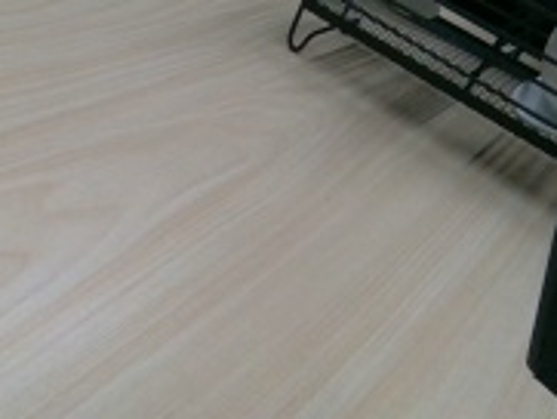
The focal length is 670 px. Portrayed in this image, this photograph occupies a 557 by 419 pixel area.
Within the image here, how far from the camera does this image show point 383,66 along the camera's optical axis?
41.0 centimetres

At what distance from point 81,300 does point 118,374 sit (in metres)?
0.027

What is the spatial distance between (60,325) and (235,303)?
5.8 centimetres

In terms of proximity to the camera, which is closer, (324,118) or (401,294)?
(401,294)

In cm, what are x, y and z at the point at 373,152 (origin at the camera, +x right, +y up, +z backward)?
(4.3, 2.7, -32.4)

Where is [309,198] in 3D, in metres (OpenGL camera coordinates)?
(0.011, 0.004, -0.275)

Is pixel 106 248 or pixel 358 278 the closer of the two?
pixel 106 248

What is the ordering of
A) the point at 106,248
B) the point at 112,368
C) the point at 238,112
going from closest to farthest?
1. the point at 112,368
2. the point at 106,248
3. the point at 238,112

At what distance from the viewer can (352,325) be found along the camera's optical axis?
228 millimetres

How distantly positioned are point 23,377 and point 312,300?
101 millimetres

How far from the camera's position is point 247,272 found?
8.98 inches

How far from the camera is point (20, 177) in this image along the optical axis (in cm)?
22.0

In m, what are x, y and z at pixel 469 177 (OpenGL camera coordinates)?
(0.089, 0.016, -0.338)

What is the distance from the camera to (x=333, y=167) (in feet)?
0.984

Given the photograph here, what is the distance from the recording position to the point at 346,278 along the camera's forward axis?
0.245 m

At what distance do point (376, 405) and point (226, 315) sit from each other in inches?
2.01

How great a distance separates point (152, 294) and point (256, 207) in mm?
67

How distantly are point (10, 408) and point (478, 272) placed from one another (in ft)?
0.622

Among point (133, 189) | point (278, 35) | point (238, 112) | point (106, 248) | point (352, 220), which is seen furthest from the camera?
point (278, 35)

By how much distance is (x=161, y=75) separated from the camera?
30.9cm

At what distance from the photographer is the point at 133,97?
28.6 cm

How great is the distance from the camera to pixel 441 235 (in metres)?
0.289
